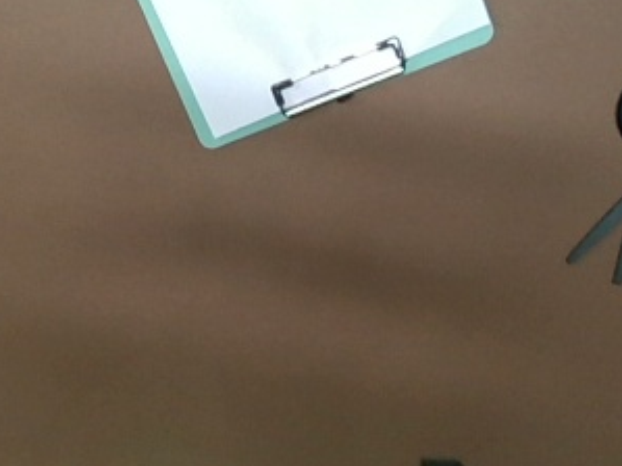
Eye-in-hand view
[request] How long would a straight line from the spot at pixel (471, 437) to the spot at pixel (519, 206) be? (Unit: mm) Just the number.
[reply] 195
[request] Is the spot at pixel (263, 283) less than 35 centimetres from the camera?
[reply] No.
